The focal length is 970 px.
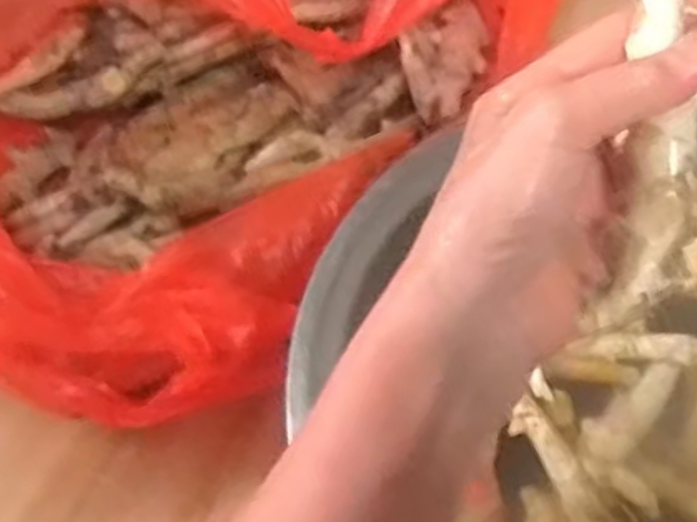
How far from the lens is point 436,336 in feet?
1.002

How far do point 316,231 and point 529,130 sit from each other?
0.615ft

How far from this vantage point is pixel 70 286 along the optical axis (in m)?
0.468

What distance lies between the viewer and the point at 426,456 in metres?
0.301

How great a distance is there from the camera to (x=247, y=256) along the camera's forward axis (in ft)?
1.547

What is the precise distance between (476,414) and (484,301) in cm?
3.6

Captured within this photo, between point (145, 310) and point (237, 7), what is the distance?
0.542 ft

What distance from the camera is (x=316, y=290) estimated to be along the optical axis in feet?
1.363

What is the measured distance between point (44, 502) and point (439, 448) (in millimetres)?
274

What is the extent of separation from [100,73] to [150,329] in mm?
210

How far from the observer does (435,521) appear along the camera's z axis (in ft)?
0.998

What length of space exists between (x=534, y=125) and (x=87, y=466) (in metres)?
0.316

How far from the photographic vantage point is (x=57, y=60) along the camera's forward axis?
0.567 metres

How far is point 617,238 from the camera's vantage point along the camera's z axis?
13.26 inches

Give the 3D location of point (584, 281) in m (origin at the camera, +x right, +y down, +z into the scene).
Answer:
(0.081, 0.007, 0.328)

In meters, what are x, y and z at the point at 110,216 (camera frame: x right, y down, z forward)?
(-0.140, -0.026, 0.578)

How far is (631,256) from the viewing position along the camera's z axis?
0.331 meters

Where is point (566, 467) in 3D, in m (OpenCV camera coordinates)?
(0.087, 0.082, 0.383)
